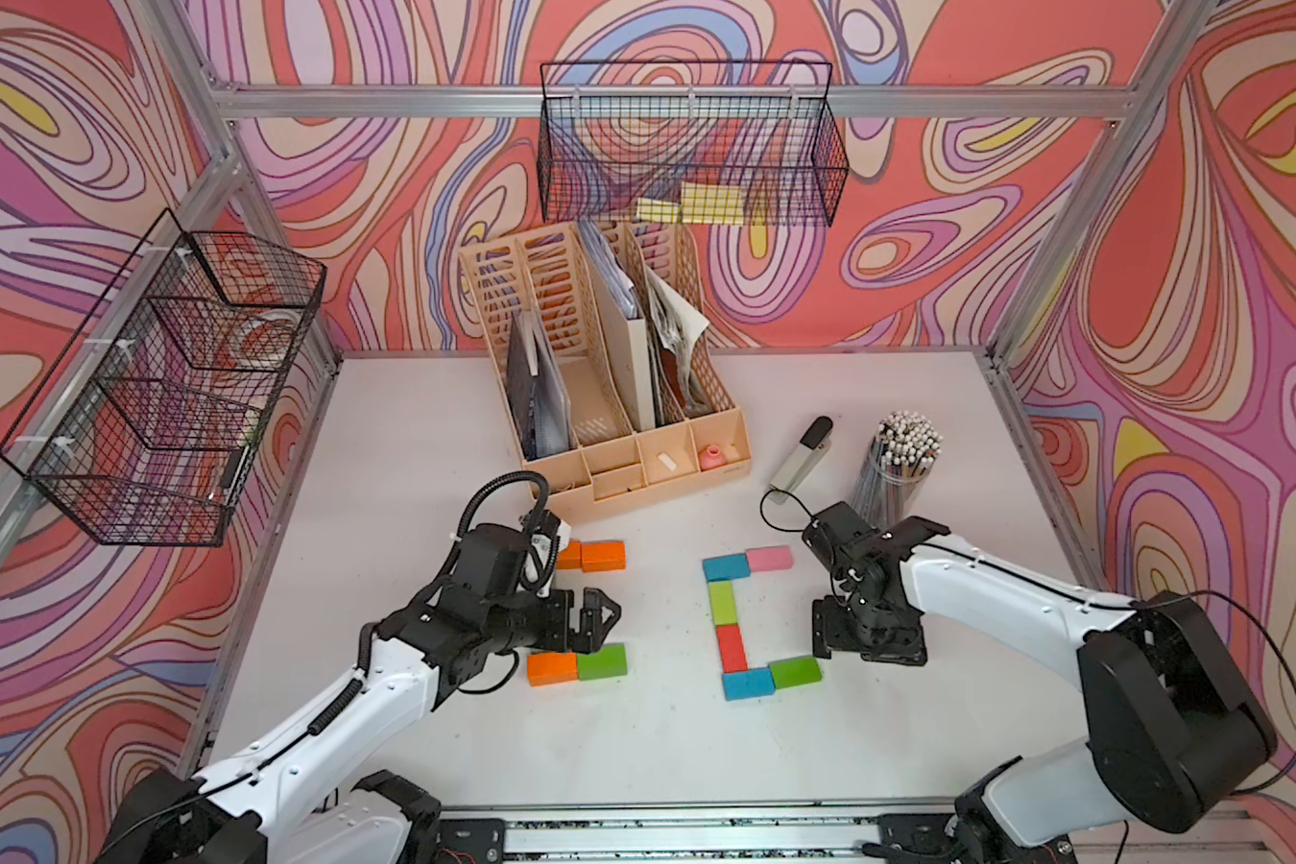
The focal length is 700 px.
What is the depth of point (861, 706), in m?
0.868
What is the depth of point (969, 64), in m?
0.912
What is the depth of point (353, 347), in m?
1.256
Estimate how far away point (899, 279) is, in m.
1.157
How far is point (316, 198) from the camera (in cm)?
103.0
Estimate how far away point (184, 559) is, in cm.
88.1
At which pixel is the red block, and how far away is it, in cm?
(732, 649), 89.2 cm
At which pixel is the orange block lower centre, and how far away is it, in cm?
(543, 670), 86.2 cm
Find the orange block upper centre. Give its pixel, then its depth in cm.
(611, 555), 97.1 cm
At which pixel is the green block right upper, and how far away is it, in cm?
(611, 661), 87.6 cm
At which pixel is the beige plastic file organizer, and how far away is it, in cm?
(616, 397), 105.1 cm
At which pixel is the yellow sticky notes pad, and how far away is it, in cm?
(683, 209), 86.7 cm
